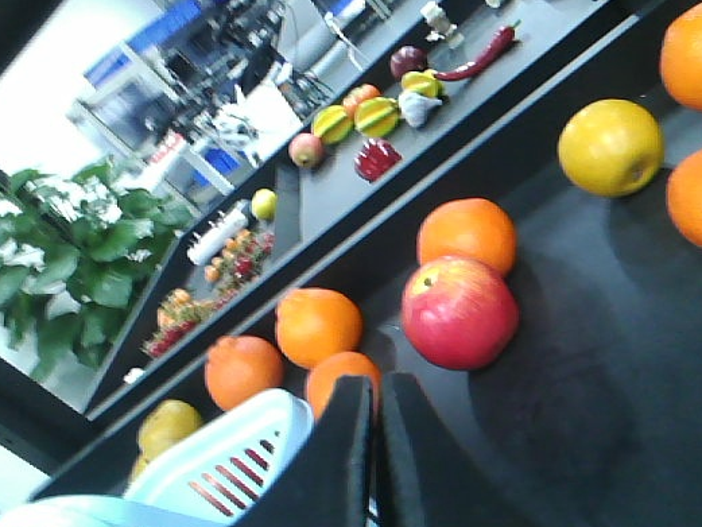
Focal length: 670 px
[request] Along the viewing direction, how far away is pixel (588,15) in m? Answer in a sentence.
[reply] From the look of it, pixel (588,15) is 0.757 m from the camera.
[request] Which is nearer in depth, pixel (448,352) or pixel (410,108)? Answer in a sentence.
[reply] Checking pixel (448,352) against pixel (410,108), the one with less depth is pixel (448,352).
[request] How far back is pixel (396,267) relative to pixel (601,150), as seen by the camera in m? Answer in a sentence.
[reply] From the camera, pixel (396,267) is more distant than pixel (601,150) by 0.265 m.
